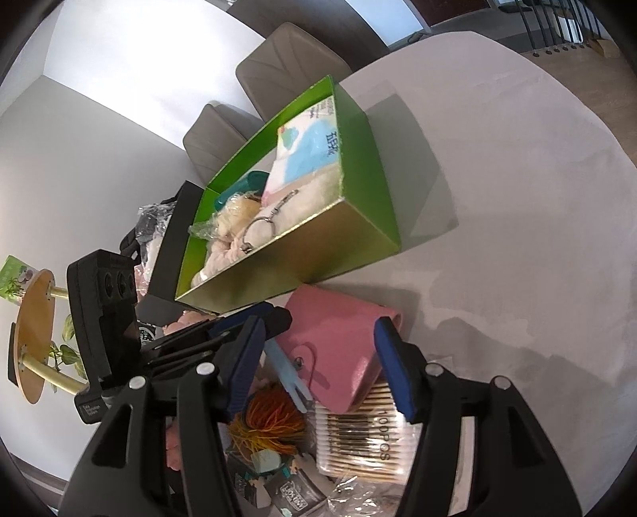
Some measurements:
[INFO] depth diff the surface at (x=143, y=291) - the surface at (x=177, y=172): -919 millimeters.
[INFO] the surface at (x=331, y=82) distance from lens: 200 millimeters.
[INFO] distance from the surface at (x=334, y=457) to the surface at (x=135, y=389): 130 millimeters.
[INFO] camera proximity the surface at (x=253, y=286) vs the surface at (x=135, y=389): The surface at (x=135, y=389).
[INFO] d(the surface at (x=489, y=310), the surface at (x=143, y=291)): 406 millimeters.
